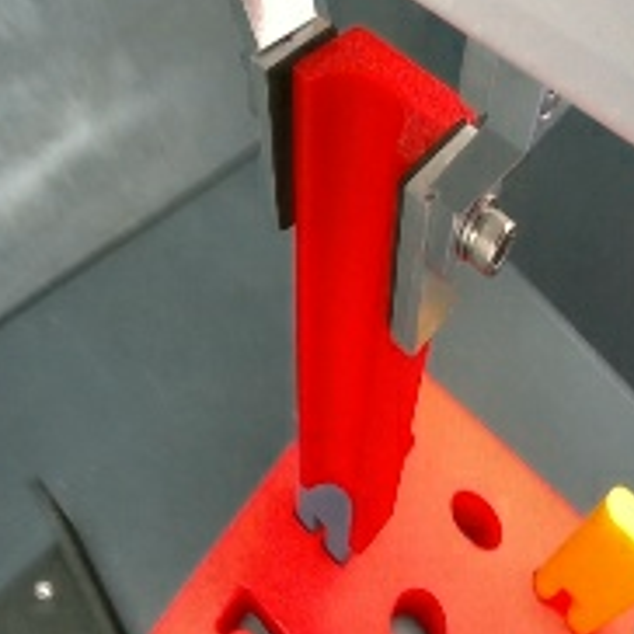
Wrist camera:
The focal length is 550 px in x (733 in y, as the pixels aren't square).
Quick one: depth of pixel 458,381? In millimeters, please. Somewhere near 464 mm.
Quick one: depth of pixel 168,273? In millimeters, please. Somewhere near 508 mm.
Quick one: depth of pixel 189,116? In millimeters, please. Somewhere near 545 mm.
